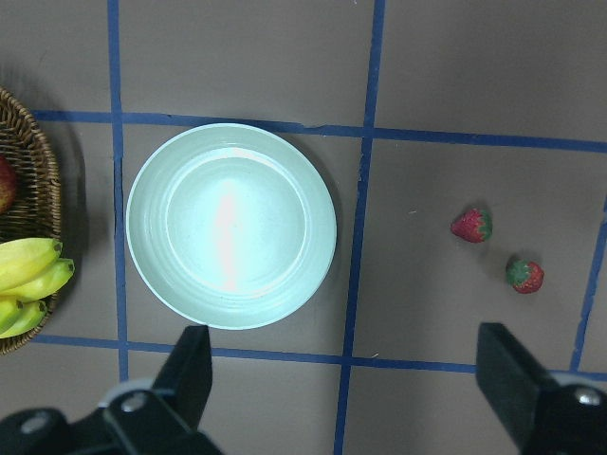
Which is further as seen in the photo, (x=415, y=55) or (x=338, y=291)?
(x=338, y=291)

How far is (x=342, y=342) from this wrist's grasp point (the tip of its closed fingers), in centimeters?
31.9

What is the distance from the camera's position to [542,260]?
442mm

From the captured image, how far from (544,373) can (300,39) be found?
0.365 metres

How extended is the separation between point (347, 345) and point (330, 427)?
0.101 meters

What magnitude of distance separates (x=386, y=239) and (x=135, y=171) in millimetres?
255

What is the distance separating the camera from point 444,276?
17.64 inches

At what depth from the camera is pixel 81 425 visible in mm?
100

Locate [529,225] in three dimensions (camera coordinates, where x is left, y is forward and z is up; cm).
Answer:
(-21.4, 43.4, 0.1)

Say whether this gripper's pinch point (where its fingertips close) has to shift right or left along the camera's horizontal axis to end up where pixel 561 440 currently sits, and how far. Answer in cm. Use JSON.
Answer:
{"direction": "right", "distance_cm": 3.4}

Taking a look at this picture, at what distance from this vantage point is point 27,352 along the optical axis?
1.571 ft

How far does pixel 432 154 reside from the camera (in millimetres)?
422

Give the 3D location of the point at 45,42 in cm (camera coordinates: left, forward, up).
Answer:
(24.6, 41.0, 17.1)

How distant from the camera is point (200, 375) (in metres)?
0.131

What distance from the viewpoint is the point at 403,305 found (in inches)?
17.95

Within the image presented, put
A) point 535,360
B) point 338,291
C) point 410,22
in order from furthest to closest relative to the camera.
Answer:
point 338,291 → point 410,22 → point 535,360

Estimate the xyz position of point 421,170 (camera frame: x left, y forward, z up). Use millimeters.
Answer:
(-106, 426, 54)

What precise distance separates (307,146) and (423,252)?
15.6cm

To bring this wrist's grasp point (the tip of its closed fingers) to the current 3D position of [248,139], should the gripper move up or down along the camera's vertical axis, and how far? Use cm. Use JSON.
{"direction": "up", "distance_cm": 11.8}

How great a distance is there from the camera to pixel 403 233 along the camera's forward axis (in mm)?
439

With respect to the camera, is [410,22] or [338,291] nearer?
[410,22]

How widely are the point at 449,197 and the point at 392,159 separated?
6.7 centimetres

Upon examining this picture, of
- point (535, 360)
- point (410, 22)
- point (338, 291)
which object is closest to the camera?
point (535, 360)

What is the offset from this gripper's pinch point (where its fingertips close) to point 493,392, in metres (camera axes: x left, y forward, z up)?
(-0.043, -0.028, -0.011)

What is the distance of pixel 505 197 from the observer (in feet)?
1.408

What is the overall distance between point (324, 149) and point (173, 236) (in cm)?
17.1

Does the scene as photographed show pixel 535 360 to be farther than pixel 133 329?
No
